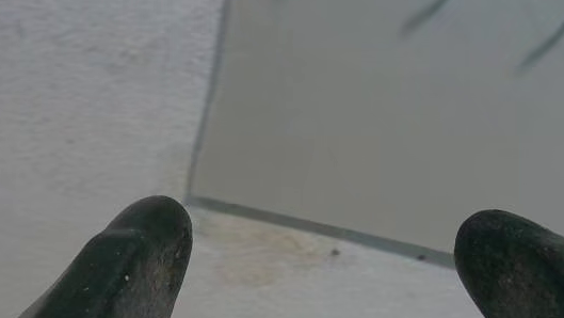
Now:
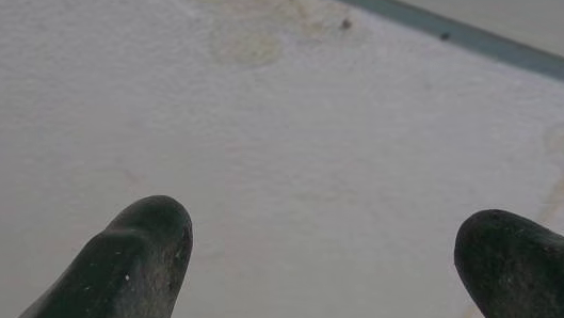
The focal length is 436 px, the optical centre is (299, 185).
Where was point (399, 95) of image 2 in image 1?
[386, 302]
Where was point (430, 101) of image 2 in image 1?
[414, 306]
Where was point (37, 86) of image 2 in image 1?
hidden
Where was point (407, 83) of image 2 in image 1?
[393, 293]
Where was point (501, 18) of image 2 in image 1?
hidden
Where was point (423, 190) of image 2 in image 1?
out of view
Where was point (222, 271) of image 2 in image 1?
out of view
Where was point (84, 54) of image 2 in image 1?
hidden
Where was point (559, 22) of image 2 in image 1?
hidden
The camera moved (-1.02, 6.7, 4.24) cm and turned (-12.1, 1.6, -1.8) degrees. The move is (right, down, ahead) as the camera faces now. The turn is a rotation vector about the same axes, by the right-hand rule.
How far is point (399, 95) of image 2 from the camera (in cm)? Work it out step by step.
Match in image 1: (386, 302)
Lens distortion: small
Without the rotation = (386, 302) rotated by (12.1, -1.6, 1.8) degrees = (369, 209)
Shift in y = 209 − 95 = 114 px
Pixels from centre = 209 − 185 = 24 px
Depth = (focal length × move down − pixels from centre × move ahead) / shift = (436 × 6.7 − 24 × 4.24) / 114 = (2921.2 − 101.76) / 114 = 2819.44 / 114 = 24.7 cm
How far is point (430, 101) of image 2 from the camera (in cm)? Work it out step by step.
Match in image 1: (414, 306)
Lens distortion: small
Without the rotation = (414, 306) rotated by (12.1, -1.6, 1.8) degrees = (395, 214)
Shift in y = 214 − 101 = 113 px
Pixels from centre = 214 − 185 = 29 px
Depth = (focal length × move down − pixels from centre × move ahead) / shift = (436 × 6.7 − 29 × 4.24) / 113 = (2921.2 − 122.96) / 113 = 2798.24 / 113 = 24.8 cm
